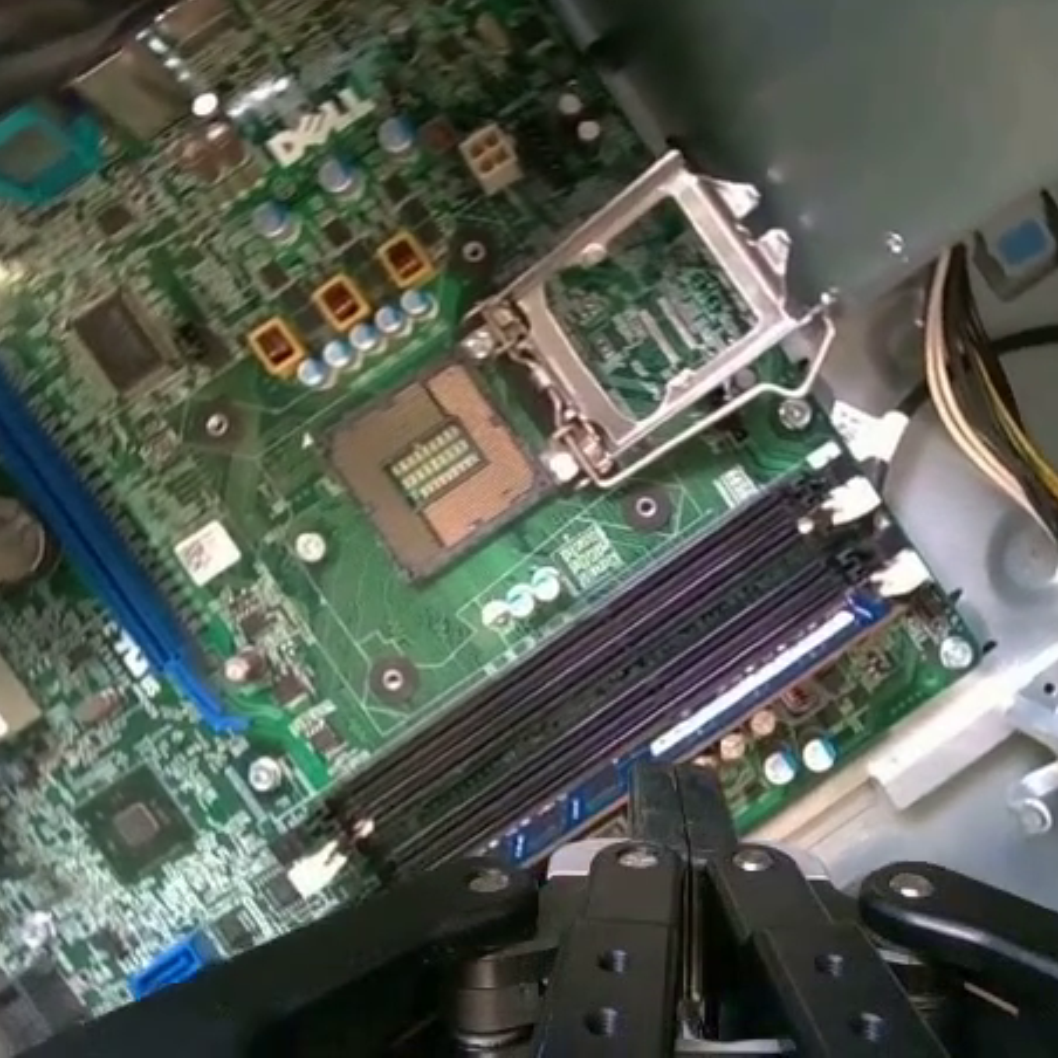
Query: How wide is the processor chip @ (429, 459), for grasping purposes? Tell me briefly.
Result: Approximately 39 mm.
